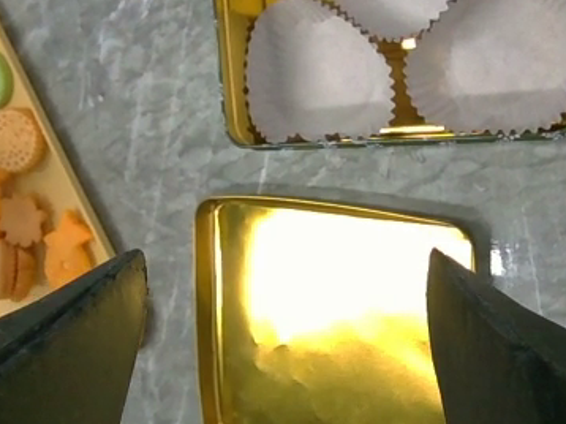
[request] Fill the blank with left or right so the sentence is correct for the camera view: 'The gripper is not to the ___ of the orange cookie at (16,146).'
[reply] left
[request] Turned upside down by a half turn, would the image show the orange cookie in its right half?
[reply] yes
